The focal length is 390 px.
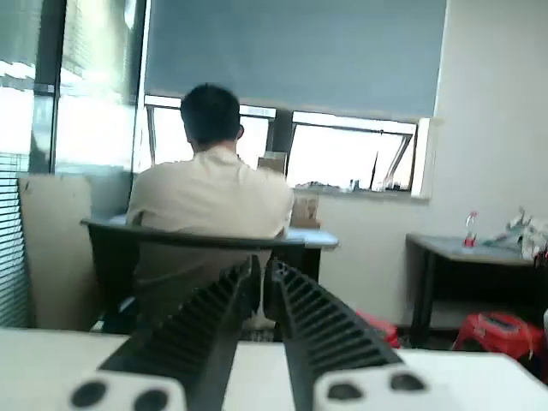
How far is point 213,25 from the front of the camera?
7.893 feet

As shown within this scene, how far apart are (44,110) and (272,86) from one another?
4.560 feet

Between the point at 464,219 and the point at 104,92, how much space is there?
234.5 cm

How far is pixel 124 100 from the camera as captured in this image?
218.0cm

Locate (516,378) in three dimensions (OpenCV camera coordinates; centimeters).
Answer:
(37.0, 27.1, 60.5)

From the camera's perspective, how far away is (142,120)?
240.0 centimetres

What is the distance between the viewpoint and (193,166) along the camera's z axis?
0.975m

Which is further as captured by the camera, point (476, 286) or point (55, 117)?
point (476, 286)

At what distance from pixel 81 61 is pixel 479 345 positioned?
2.212 meters

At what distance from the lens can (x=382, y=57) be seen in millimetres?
2529

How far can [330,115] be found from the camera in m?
2.546

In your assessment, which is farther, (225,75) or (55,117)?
(225,75)

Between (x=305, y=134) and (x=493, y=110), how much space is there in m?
1.284

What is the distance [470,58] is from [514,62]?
0.315 m

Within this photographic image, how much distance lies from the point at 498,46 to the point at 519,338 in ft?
6.344

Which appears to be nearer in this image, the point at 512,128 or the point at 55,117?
the point at 55,117

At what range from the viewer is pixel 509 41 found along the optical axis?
2.592 m

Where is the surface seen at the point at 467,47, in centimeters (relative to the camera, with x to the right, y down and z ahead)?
(123.9, -104.8, 256.5)

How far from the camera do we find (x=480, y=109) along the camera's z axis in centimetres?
260.5

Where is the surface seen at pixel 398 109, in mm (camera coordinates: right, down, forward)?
(783, -643, 2571)

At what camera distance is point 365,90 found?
2534mm
